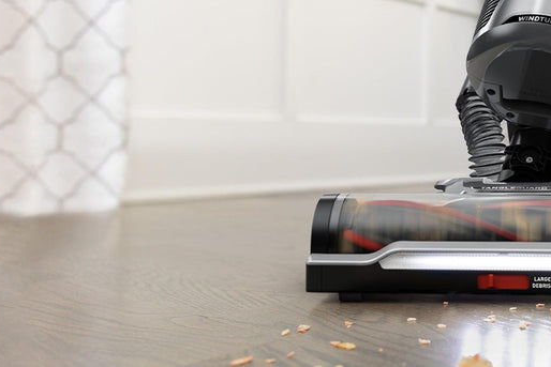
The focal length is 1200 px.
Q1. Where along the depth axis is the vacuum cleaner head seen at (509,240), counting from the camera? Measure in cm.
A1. 100.2

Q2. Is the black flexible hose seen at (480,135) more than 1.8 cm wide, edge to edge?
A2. yes

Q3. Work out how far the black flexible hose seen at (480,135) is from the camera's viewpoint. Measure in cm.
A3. 123.1

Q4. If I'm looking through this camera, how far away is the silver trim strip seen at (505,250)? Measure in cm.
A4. 99.8

